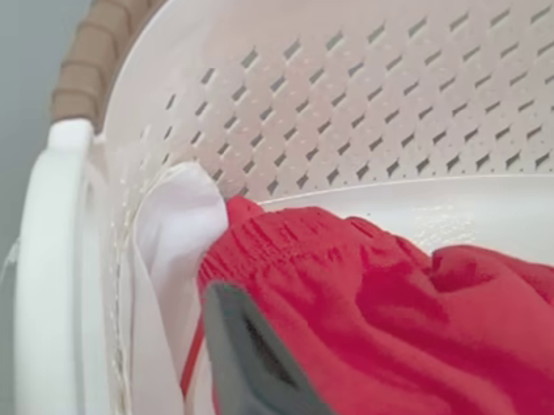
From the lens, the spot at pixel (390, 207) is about 262 mm away.
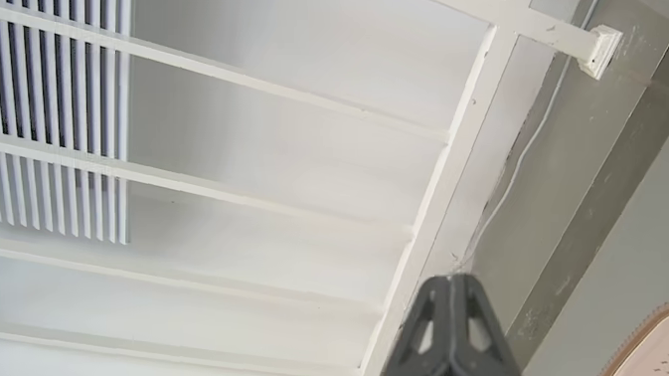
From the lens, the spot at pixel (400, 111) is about 1025 mm away.
